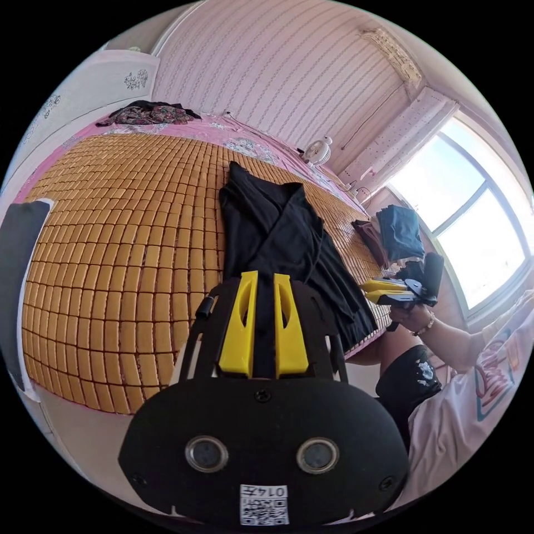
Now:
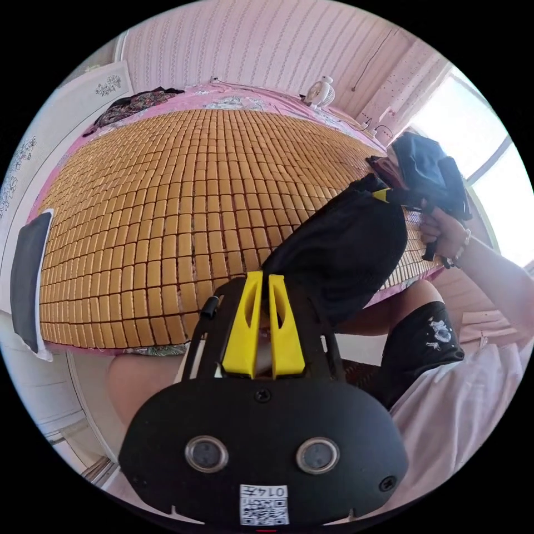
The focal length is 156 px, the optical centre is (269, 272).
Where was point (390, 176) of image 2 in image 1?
[372, 241]
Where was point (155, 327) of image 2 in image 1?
hidden
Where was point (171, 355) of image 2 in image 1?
hidden
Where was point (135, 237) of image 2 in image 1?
[186, 286]
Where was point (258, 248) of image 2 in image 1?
hidden
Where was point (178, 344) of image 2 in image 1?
hidden
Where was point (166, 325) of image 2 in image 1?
hidden
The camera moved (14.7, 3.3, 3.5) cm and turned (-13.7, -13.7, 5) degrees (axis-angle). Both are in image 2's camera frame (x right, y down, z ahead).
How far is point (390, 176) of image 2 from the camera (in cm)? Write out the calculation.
Match in image 1: (372, 241)
Lens distortion: too large to triangulate
Depth by eye ≈ 42.8 cm
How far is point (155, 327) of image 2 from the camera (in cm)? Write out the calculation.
Match in image 1: hidden, so can't triangulate
Depth by eye ≈ 16.8 cm
